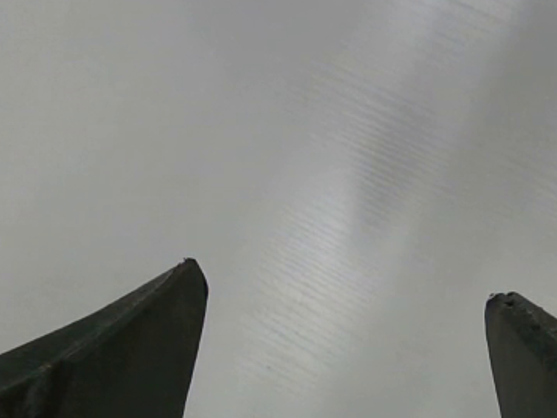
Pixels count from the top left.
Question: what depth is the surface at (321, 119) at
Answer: around 0.336 metres

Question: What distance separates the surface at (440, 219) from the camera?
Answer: around 0.326 metres

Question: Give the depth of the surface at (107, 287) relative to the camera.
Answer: around 0.376 metres

